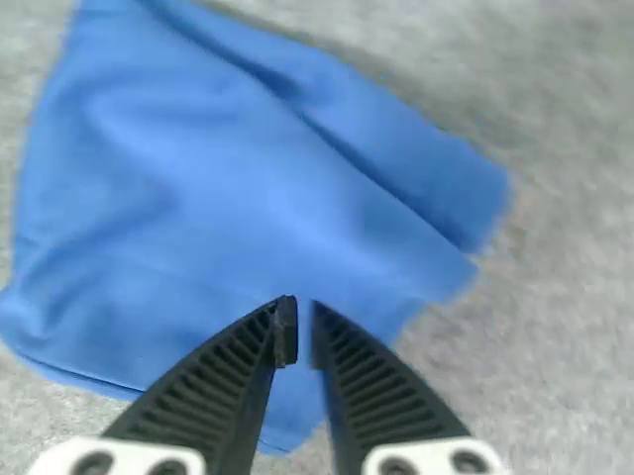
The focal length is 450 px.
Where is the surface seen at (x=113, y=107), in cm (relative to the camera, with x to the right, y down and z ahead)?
(-7.8, -4.8, 16.3)

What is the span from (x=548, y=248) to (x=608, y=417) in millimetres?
113

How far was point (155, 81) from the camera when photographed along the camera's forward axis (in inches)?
6.53

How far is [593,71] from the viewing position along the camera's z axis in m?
0.173

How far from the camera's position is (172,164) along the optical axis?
0.168 m

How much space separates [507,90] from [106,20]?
0.152 metres

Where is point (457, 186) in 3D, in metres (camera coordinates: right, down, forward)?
(0.053, -0.021, 0.181)

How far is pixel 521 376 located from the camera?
0.230m

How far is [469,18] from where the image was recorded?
6.54 inches

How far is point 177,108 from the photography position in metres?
0.169

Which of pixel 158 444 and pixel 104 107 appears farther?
pixel 104 107

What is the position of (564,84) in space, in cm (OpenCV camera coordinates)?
(9.2, -6.0, 17.5)

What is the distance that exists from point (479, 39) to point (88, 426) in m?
0.268

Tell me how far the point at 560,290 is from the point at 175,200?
0.579 feet

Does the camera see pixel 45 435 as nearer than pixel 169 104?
No

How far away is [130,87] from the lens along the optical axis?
165 millimetres

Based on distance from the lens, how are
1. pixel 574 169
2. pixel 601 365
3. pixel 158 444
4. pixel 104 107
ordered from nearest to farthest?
1. pixel 158 444
2. pixel 104 107
3. pixel 574 169
4. pixel 601 365

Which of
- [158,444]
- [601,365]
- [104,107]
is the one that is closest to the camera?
[158,444]

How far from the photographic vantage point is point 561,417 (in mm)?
241

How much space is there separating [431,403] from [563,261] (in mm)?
146

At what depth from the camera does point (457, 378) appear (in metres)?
0.231

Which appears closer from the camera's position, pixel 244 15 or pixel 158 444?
pixel 158 444

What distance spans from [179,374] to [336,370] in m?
0.034
